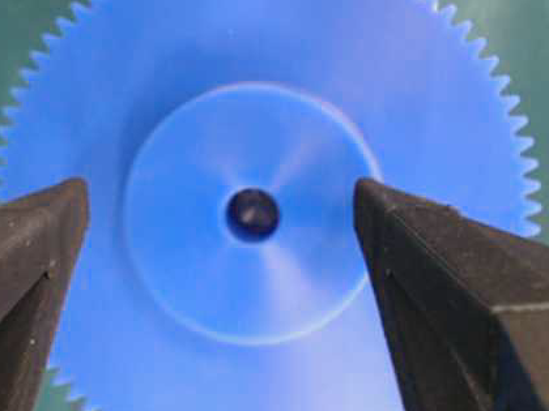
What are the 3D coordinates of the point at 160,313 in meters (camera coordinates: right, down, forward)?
(-0.029, 0.027, 0.211)

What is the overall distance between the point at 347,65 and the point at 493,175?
4.5cm

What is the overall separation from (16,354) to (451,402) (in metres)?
0.068

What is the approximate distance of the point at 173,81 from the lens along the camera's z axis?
8.08 inches

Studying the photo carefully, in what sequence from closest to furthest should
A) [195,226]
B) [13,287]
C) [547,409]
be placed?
1. [547,409]
2. [13,287]
3. [195,226]

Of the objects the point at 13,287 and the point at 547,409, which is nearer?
the point at 547,409

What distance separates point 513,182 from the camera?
0.207 metres

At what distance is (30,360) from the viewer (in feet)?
0.437

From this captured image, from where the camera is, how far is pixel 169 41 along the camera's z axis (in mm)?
205

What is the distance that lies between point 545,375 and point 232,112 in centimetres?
12.4

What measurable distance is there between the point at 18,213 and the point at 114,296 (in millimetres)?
83

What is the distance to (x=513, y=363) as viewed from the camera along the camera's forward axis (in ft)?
0.307

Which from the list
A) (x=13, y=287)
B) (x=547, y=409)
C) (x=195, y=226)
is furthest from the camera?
(x=195, y=226)

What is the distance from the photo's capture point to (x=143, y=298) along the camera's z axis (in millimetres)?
212

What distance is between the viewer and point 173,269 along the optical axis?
0.206 meters

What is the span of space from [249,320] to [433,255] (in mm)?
97

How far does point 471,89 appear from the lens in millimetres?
206

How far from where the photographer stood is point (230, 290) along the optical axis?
0.207 meters

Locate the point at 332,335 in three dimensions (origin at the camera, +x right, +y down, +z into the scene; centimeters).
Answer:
(1.4, 3.3, 21.1)

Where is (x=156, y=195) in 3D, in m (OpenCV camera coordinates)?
(-0.029, -0.003, 0.204)

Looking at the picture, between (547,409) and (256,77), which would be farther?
(256,77)

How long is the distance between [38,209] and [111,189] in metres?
0.073

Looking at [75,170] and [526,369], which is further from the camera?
[75,170]
